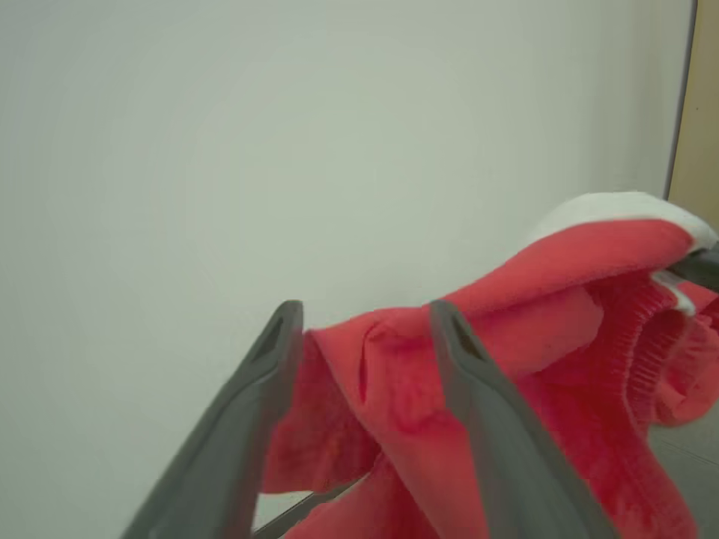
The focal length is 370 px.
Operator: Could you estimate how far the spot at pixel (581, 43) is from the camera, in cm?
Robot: 88.0 centimetres
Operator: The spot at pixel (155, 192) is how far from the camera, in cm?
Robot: 43.6 centimetres
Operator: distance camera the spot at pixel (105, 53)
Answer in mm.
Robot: 370 millimetres
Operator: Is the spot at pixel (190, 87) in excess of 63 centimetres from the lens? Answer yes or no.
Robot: no
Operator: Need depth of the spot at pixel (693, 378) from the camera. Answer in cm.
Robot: 40.3 centimetres
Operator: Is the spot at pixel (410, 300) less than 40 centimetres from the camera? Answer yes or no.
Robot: no
